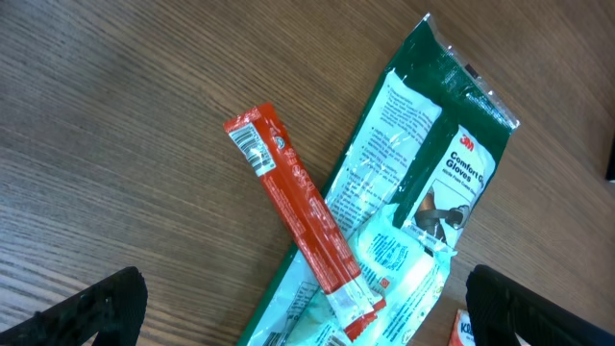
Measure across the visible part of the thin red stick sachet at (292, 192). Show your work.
Actual size ≈ 15.1 cm
Opposite edges: (245, 113), (369, 322)
Size in pixels = √((369 - 245)² + (322 - 113)²) = 243 px
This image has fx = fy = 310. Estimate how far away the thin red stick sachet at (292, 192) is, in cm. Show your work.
Depth = focal length × actual size / size in pixels = 310 × 15.1 / 243 = 19.3 cm
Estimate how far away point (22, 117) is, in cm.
15.5
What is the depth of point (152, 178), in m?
0.18
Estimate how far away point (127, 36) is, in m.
0.17
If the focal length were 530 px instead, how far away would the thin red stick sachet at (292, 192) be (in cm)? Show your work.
Depth = focal length × actual size / size in pixels = 530 × 15.1 / 243 = 32.9 cm
